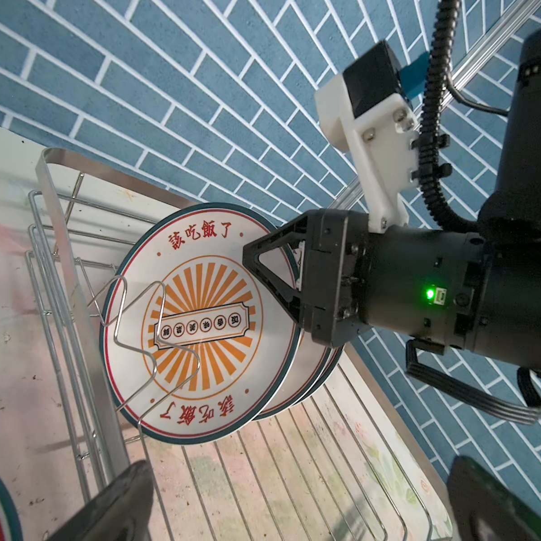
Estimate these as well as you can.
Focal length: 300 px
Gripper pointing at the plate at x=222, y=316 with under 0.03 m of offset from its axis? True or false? False.
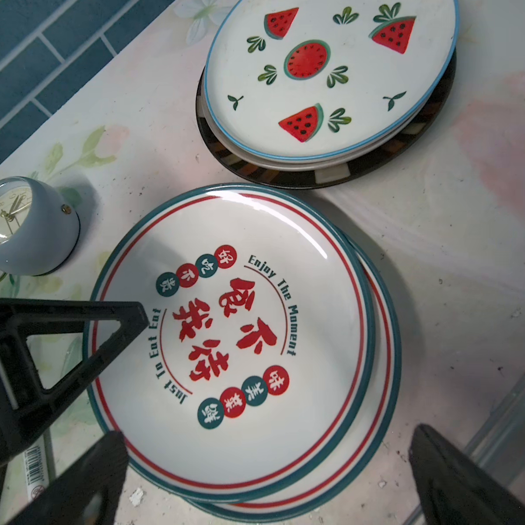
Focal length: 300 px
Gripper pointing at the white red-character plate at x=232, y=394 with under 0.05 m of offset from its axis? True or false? False.
